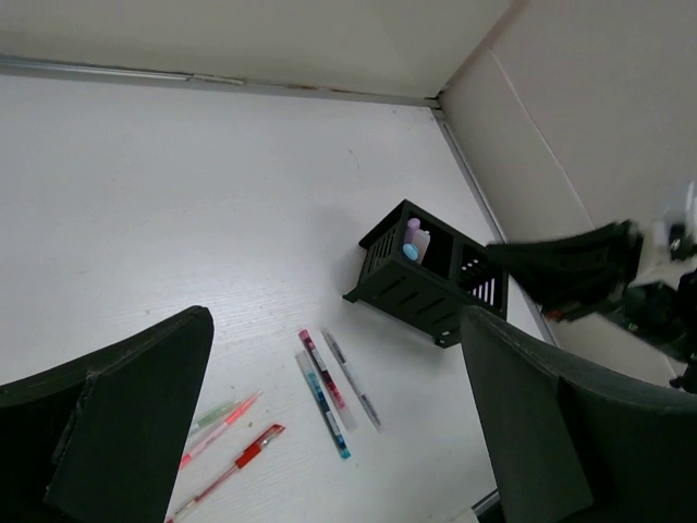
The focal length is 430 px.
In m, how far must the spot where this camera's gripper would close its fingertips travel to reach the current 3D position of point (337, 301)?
0.458

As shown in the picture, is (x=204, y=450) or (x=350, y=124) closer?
(x=204, y=450)

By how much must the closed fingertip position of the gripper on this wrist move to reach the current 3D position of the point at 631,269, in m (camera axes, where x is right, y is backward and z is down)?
(0.236, -0.198, -0.015)

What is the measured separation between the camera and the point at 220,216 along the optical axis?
574mm

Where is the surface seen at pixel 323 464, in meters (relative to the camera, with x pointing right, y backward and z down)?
(-0.033, -0.503, 0.233)

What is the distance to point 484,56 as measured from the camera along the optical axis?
873 millimetres

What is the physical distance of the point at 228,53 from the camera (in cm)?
65.2

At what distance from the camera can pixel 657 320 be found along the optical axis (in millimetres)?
368

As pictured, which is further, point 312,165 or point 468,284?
point 312,165

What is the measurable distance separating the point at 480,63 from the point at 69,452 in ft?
3.225

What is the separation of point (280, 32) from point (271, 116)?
4.89 inches

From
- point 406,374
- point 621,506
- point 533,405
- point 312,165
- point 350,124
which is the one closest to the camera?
point 621,506

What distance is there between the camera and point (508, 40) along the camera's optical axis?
82.7 centimetres

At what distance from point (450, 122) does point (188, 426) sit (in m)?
0.952

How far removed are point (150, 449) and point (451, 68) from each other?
3.137 ft

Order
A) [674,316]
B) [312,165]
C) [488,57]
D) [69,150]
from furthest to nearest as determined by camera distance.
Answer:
[488,57]
[312,165]
[69,150]
[674,316]

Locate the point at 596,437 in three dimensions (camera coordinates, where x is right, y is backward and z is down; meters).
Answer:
(0.040, -0.069, 0.028)

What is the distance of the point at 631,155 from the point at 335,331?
56.5 cm

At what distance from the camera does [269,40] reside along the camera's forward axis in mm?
657

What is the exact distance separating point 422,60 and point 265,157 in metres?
0.408

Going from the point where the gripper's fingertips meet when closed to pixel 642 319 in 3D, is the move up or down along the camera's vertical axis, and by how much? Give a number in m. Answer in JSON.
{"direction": "down", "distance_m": 0.030}

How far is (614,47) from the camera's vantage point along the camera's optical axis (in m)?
0.686

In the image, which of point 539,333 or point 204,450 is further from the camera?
point 539,333

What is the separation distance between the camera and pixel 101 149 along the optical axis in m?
0.533

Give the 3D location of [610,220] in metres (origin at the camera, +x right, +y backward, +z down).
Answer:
(0.452, -0.738, -0.082)

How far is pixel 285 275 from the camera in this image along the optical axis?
0.585 m

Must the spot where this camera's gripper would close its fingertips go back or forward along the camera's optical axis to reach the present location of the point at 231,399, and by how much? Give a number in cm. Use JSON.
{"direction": "forward", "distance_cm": 33.3}
